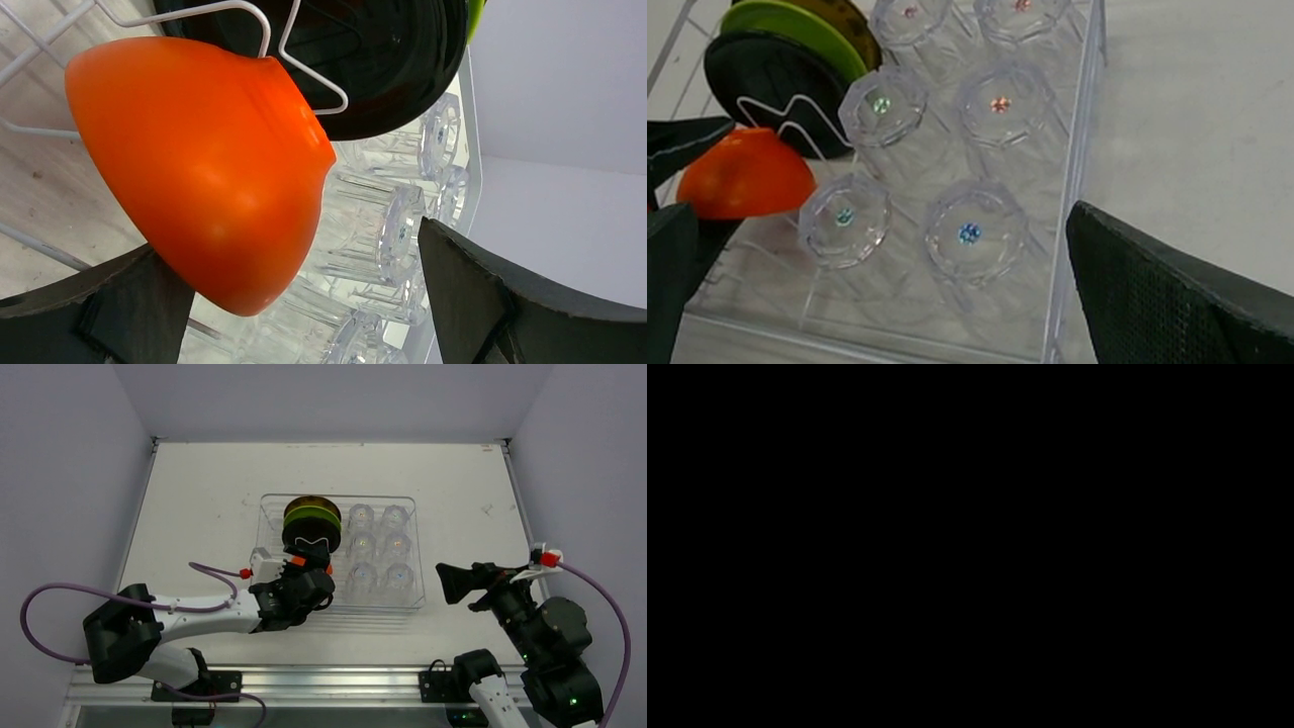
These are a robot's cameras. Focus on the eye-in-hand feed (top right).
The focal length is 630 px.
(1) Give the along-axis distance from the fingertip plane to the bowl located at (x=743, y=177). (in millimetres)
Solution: 178 mm from the fingertips.
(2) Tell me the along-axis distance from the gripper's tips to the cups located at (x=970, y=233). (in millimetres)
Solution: The cups located at (x=970, y=233) is 93 mm ahead.
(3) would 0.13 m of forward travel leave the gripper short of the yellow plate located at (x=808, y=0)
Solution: Yes
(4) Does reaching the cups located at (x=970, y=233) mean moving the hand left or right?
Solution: Easy: right.
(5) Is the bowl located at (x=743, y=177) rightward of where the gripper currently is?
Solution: No
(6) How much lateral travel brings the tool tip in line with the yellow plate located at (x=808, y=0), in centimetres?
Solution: My estimate is 5.8 cm to the left.
